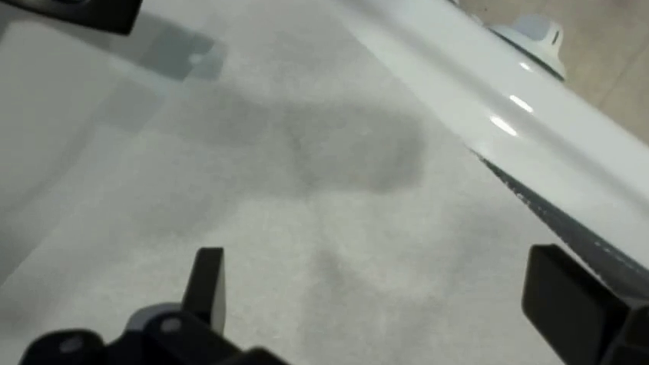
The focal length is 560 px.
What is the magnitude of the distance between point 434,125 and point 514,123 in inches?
1.37

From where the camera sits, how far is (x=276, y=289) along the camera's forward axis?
0.845 ft

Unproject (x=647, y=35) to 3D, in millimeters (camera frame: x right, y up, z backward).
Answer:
(656, 300, -1233)

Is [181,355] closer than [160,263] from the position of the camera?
Yes

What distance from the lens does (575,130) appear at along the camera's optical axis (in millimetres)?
259

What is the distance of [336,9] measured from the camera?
0.245 meters

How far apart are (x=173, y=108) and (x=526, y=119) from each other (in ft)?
0.509

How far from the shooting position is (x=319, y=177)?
0.844ft

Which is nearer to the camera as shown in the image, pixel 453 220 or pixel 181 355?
pixel 181 355

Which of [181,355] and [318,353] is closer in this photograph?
[181,355]

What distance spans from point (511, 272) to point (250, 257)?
12.6cm

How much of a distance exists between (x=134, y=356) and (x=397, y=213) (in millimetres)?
177

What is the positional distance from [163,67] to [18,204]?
97mm

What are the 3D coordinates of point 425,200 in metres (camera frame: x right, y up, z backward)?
(0.046, -0.009, -0.268)

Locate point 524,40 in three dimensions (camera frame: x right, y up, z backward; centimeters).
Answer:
(10.1, 7.2, -29.9)

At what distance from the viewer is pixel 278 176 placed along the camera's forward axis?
10.02 inches

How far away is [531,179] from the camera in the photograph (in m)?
0.264

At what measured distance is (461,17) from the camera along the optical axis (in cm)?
24.8

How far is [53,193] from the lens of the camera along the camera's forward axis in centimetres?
25.9

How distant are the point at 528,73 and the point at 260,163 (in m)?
0.122

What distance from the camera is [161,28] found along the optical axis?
0.820ft
